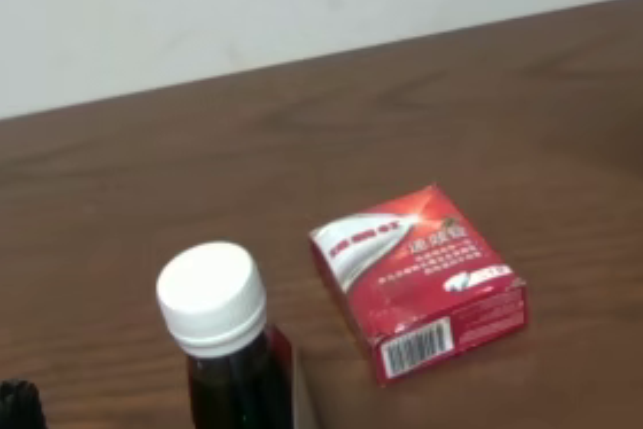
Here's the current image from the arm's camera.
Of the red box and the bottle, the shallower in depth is the bottle.
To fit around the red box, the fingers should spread 68 mm.
